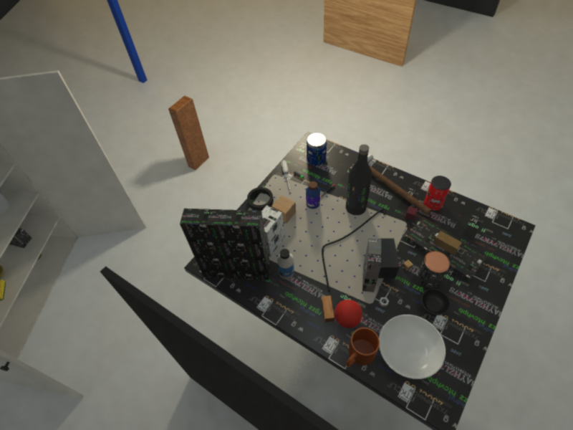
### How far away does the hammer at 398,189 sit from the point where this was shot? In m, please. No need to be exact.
1.5 m.

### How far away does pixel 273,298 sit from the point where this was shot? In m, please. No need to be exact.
1.3 m.

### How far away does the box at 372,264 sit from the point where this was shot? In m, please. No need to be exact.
1.2 m.

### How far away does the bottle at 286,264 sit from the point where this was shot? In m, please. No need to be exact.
1.3 m.

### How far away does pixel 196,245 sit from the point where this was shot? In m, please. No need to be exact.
1.2 m.

